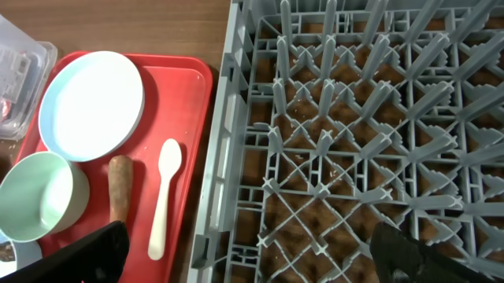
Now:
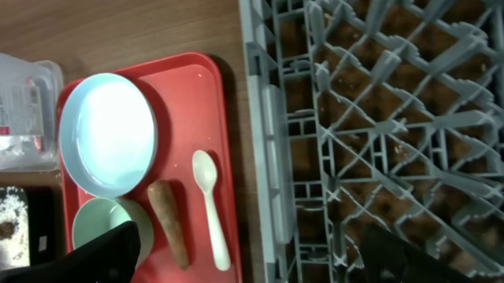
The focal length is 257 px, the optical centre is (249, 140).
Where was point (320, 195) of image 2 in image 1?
[261, 200]
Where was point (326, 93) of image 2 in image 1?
[282, 116]
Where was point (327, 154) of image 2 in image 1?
[274, 165]
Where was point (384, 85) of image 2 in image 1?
[327, 118]
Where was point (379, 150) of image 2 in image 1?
[316, 169]
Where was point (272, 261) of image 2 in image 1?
[202, 235]
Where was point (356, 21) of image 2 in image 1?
[314, 68]
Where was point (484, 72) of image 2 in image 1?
[399, 123]
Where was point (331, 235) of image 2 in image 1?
[263, 240]
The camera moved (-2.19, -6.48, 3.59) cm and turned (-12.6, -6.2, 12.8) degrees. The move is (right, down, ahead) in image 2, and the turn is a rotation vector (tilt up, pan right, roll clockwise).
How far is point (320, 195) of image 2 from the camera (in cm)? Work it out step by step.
Match in image 1: (261, 200)
Lens distortion: small
Corrected for the turn = (261, 200) rotated by (12.6, 6.2, -12.8) degrees = (295, 136)
Parallax in y = 136 − 195 = -59 px
Pixels from centre = 136 − 140 = -4 px
Depth = (focal length × move down − pixels from centre × move ahead) / parallax = (257 × (-6.48) − (-4) × 3.59) / (-59) = (-1665.36 − (-14.36)) / (-59) = -1651 / (-59) = 28.0 cm
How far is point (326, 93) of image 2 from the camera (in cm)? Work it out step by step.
Match in image 1: (282, 116)
Lens distortion: small
Corrected for the turn = (282, 116) rotated by (12.6, 6.2, -12.8) degrees = (300, 46)
Parallax in y = 46 − 93 = -47 px
Pixels from centre = 46 − 140 = -94 px
Depth = (focal length × move down − pixels from centre × move ahead) / parallax = (257 × (-6.48) − (-94) × 3.59) / (-47) = (-1665.36 − (-337.46)) / (-47) = -1327.9 / (-47) = 28.3 cm
